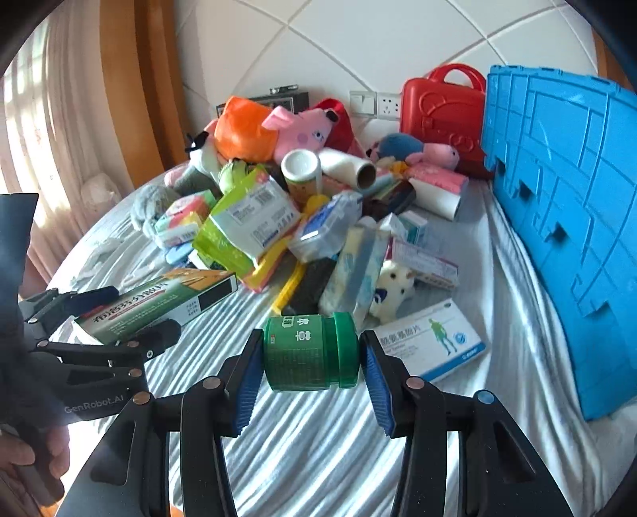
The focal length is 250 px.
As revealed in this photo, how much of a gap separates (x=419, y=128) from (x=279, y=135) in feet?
1.156

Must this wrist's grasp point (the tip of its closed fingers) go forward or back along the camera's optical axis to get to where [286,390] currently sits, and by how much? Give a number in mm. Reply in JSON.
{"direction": "back", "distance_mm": 21}

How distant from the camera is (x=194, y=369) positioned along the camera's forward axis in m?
0.209

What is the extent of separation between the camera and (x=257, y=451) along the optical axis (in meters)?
0.154

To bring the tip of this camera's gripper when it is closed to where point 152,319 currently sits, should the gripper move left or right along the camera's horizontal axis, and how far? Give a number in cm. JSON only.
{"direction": "left", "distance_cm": 10.4}

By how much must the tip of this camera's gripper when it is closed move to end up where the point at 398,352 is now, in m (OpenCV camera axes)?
(0.072, 0.033, 0.067)

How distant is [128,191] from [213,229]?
1.379 meters

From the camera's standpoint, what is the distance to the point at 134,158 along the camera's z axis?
2.588 ft

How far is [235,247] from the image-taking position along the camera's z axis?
24.3cm

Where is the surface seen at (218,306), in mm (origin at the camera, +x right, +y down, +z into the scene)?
(-110, 39, 267)

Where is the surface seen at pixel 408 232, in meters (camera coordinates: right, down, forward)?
(0.119, -0.050, 0.291)

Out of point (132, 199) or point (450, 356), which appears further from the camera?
point (132, 199)

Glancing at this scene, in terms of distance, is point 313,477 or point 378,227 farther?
point 378,227

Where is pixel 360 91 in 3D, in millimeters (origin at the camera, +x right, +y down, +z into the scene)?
(136, -528, 567)

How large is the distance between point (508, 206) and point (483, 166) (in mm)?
178

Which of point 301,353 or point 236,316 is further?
point 236,316

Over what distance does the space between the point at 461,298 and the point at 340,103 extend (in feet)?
1.279

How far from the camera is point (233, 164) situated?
334mm

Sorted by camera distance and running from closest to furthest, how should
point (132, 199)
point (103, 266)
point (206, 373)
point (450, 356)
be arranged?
1. point (450, 356)
2. point (206, 373)
3. point (103, 266)
4. point (132, 199)

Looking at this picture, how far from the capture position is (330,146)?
0.393 m

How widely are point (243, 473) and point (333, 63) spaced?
0.872m

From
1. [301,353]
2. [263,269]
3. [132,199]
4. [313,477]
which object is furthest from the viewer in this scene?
[132,199]

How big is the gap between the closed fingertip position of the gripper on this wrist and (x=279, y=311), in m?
0.122

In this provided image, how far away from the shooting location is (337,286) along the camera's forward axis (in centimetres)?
20.9

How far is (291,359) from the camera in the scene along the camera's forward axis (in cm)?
10.3

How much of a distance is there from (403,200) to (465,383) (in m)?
0.274

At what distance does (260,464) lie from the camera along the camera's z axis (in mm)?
146
